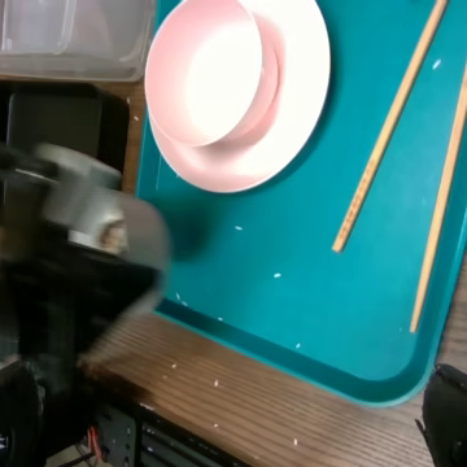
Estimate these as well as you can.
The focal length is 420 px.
[request] How much lateral travel brings the tool tip in line with the plate near (x=223, y=167)? No need to be exact.
[reply] Left by 7 millimetres
[request] Is the plate near (x=223, y=167) beyond where the jaws end up after a 100 millimetres advance along their pointing direction? True or false?
[reply] True
